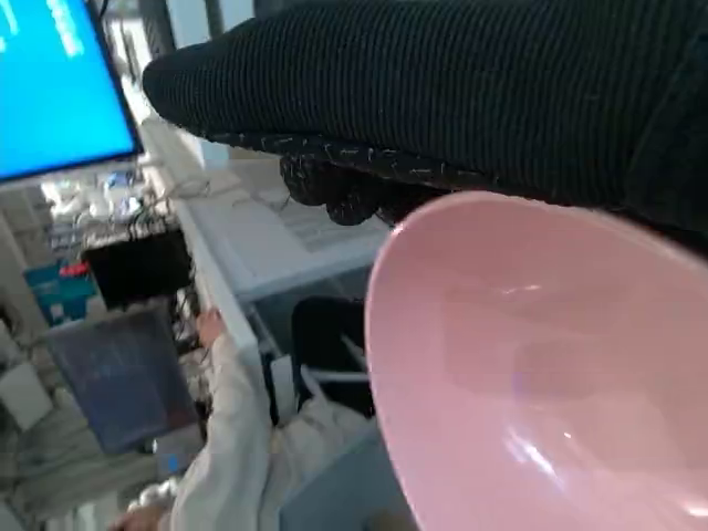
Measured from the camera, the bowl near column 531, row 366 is 5.7 inches away.
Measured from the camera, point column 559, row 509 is 5.6 inches away.
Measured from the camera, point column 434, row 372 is 6.1 inches away.
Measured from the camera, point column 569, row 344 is 5.2 inches away.
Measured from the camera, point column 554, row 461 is 5.8 inches away.
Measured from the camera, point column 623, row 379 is 4.8 inches away.
